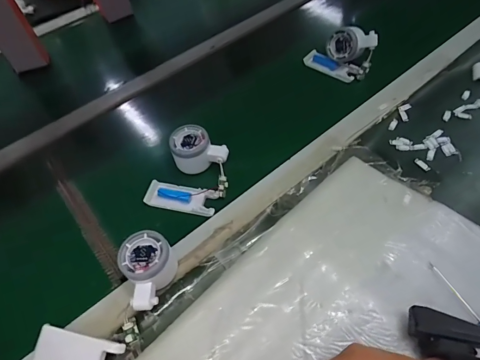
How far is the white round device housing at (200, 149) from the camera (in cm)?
49.4
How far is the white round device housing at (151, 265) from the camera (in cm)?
38.7
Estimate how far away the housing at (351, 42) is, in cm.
59.2
